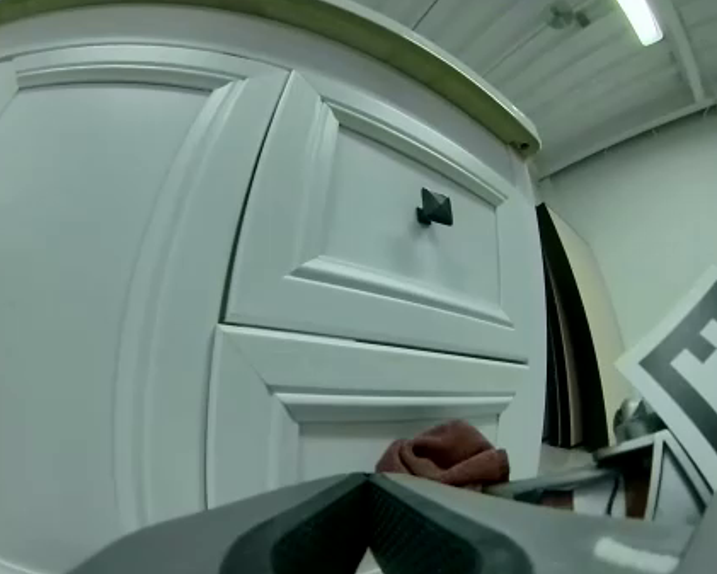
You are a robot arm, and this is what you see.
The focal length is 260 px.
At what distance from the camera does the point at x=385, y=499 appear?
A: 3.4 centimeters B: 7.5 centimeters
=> B
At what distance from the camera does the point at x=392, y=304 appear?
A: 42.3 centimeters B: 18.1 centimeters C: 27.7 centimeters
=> B
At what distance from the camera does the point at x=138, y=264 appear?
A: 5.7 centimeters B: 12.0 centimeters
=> B
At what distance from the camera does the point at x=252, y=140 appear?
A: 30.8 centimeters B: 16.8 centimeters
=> B
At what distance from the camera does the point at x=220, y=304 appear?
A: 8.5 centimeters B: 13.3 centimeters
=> B
